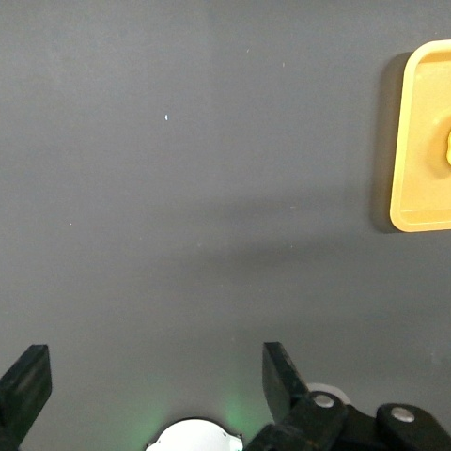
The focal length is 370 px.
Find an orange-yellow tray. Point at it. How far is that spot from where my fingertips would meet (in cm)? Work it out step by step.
Where the fingertips would meet: at (157, 367), depth ~ 16.4 cm
Orange-yellow tray: at (435, 196), depth ~ 56.2 cm
Forward = object depth - fingertip depth = 56.2 - 16.4 = 39.8 cm
Right of the fingertips ~ 40.7 cm
Down from the fingertips ~ -11.3 cm
Distance = sqrt(forward**2 + right**2 + down**2) = sqrt(39.8**2 + 40.7**2 + (-11.3)**2) = 58.0 cm
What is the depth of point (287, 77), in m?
0.51
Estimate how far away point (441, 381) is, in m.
0.67
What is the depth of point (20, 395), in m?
0.12
